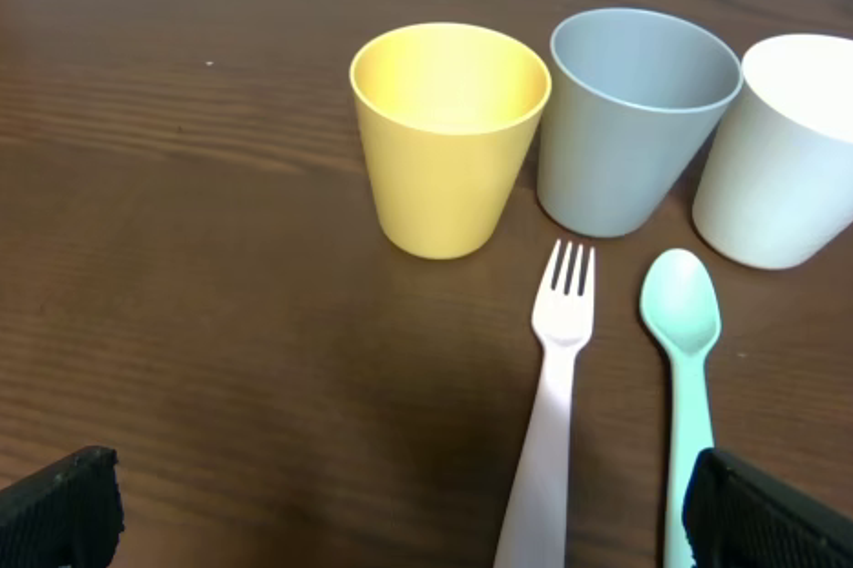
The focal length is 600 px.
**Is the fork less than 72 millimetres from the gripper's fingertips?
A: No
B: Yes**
A

